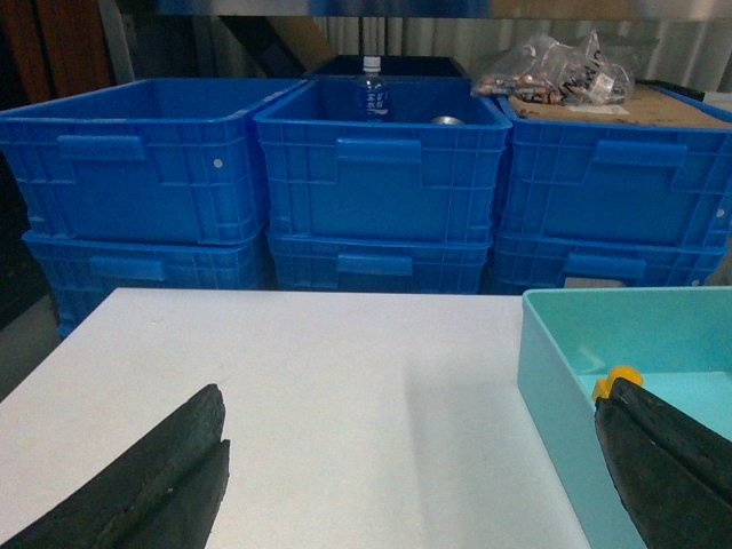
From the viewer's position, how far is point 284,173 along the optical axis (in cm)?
59.5

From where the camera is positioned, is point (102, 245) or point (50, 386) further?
point (102, 245)

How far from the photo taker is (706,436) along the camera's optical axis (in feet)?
0.258

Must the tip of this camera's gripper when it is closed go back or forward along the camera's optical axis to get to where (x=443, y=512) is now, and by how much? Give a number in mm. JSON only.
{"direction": "forward", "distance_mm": 243}

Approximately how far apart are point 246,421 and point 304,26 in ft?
4.231

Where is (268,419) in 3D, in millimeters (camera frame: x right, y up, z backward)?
(-99, -122, -424)

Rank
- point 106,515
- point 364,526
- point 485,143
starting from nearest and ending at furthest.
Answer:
point 106,515
point 364,526
point 485,143

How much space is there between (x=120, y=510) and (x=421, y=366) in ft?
1.424

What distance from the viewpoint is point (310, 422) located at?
1.382 ft

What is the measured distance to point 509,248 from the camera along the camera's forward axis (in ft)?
2.175

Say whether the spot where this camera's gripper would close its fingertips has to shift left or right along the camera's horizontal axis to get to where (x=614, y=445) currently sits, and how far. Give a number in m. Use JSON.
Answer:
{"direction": "right", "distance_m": 0.042}

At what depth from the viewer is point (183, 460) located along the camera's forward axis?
81mm

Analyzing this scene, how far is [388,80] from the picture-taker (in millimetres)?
892

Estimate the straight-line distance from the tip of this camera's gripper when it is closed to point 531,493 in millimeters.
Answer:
312

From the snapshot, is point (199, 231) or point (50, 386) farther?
point (199, 231)

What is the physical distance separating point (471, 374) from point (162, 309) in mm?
386

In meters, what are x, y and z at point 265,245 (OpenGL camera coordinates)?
(-0.158, 0.060, -0.665)

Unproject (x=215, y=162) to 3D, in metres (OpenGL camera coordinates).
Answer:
(-0.191, 0.148, -0.550)

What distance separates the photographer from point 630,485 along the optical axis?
93 mm

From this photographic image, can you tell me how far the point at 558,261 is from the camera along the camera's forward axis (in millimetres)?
660

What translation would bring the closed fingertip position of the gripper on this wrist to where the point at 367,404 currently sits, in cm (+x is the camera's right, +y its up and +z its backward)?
(-1.7, -8.9, -34.0)

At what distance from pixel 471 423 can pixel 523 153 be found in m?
0.363

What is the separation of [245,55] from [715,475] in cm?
150.9

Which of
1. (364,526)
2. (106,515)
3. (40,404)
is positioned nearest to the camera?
(106,515)

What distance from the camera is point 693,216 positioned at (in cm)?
60.9

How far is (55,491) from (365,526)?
9.58 inches

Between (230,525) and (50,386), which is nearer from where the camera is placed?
(230,525)
